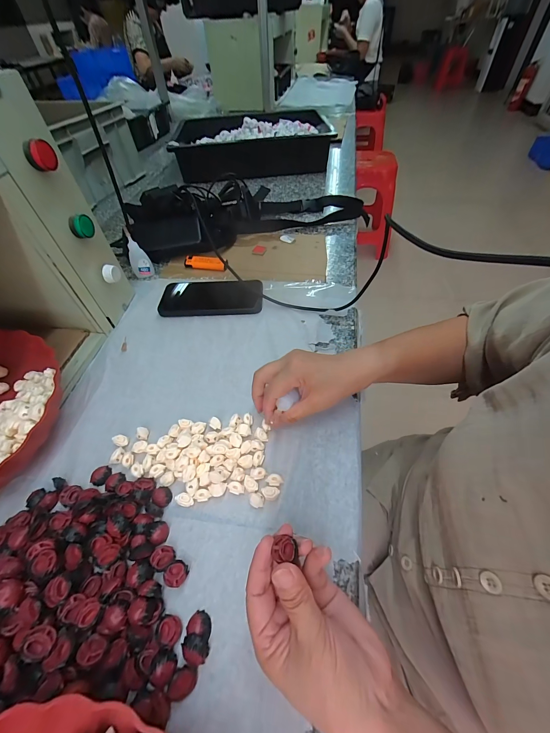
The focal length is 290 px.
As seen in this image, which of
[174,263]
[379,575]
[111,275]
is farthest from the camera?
[174,263]

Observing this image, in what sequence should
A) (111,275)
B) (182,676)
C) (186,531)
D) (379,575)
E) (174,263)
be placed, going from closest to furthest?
(182,676)
(186,531)
(379,575)
(111,275)
(174,263)

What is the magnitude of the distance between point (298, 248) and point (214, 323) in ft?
0.863

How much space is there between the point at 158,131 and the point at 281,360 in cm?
132.5

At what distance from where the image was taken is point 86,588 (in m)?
0.240

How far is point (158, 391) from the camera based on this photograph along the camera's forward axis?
0.367 metres

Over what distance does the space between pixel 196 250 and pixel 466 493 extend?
562mm

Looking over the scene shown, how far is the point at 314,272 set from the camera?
0.518 metres

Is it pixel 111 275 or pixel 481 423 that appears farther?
pixel 111 275

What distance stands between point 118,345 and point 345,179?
0.755 m

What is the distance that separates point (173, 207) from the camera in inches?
22.78

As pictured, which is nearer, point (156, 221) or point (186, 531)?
point (186, 531)

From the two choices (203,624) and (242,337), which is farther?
(242,337)

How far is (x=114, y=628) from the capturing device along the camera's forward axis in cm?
21.7

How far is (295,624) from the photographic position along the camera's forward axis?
0.184 meters

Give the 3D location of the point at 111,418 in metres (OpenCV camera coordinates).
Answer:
(-0.199, 0.064, 0.348)

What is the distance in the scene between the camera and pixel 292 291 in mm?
485

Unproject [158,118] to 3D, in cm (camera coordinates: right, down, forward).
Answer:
(-46.4, -98.3, 113.2)

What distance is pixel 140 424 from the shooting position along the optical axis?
341 mm

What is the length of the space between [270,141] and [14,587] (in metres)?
0.974

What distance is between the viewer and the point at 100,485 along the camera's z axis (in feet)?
0.980

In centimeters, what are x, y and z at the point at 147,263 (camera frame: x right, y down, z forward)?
(-23.6, -19.0, 52.7)

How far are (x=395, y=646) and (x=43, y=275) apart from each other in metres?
0.603
